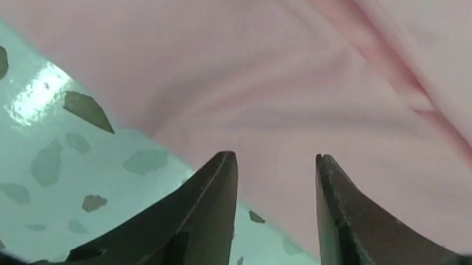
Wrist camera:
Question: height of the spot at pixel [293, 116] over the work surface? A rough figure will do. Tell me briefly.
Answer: It's 0.00 meters up.

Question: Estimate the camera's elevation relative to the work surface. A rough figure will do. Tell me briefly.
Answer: The camera is at 0.21 meters.

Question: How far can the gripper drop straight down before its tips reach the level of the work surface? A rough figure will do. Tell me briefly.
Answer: The tips are 0.08 meters up.

